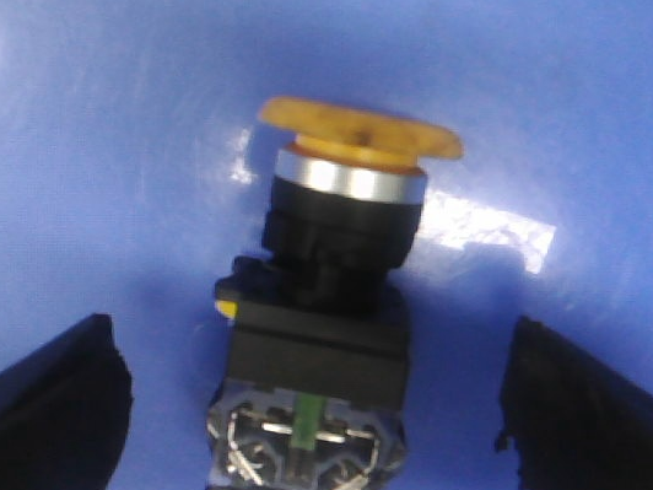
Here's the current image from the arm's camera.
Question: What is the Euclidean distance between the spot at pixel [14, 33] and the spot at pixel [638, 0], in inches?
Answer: 5.6

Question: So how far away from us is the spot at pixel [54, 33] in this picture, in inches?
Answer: 5.4

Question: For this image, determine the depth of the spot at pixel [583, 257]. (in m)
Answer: 0.142

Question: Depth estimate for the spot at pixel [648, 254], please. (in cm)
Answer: 14.1

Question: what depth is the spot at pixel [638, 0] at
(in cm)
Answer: 13.4

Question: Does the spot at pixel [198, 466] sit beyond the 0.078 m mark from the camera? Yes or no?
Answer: yes

